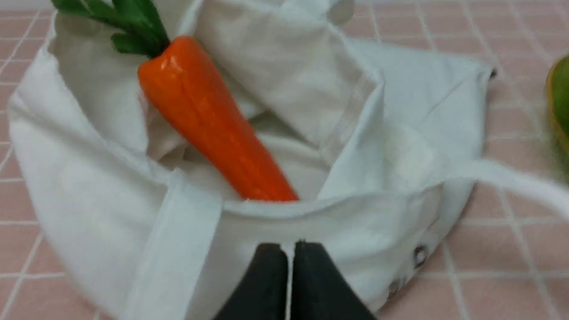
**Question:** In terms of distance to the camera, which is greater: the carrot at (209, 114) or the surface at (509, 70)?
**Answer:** The surface at (509, 70)

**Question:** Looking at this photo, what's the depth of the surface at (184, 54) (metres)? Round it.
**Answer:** 0.28 m

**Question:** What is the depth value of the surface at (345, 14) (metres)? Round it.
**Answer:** 0.41 m

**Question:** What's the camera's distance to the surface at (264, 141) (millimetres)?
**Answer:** 365 mm

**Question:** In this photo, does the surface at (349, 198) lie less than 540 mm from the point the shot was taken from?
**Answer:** Yes

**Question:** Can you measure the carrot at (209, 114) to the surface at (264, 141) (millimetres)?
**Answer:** 84 mm

